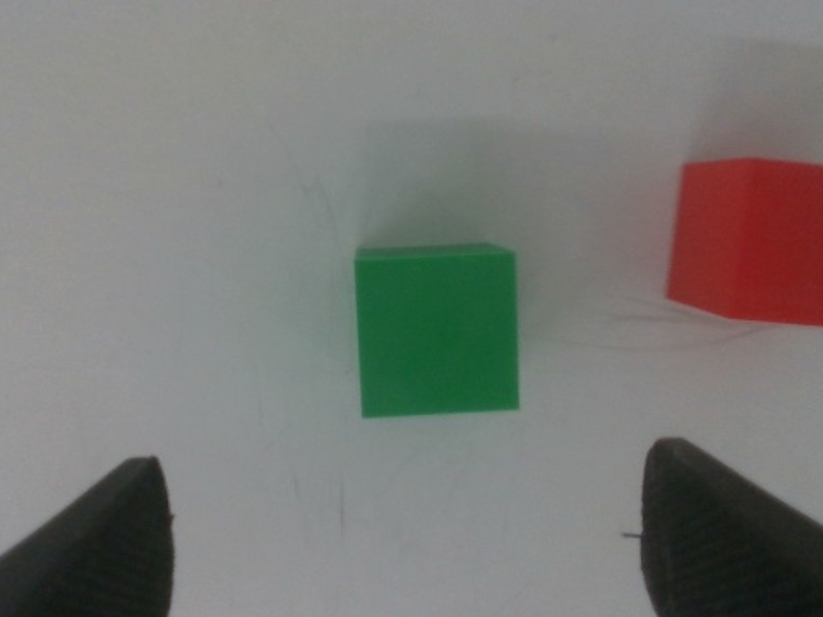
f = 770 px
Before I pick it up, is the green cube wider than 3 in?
nope
